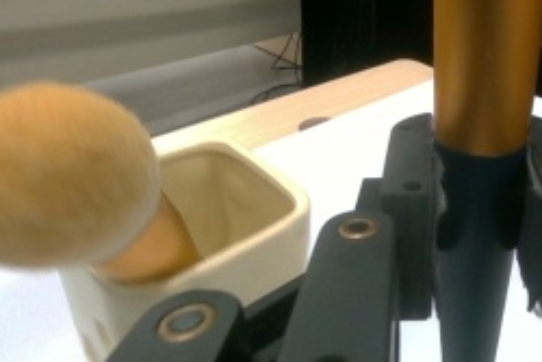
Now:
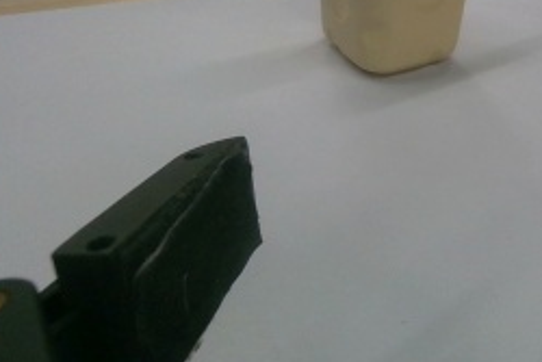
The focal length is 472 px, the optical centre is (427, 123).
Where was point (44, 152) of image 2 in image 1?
out of view
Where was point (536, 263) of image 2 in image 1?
out of view
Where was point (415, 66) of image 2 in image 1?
out of view
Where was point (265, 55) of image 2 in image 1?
out of view
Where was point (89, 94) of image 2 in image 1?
out of view
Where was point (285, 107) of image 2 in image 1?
out of view
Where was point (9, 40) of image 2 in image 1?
out of view
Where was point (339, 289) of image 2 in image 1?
out of view
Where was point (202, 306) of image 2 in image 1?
on the gripper
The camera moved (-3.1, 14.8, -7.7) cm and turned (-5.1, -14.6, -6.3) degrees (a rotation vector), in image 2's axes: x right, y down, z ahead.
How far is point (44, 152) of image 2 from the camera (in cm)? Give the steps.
Same point in image 1: out of view, so can't triangulate
Estimated depth ≈ 22.8 cm
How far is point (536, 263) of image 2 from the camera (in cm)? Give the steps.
Same point in image 1: out of view, so can't triangulate
Estimated depth ≈ 20.7 cm
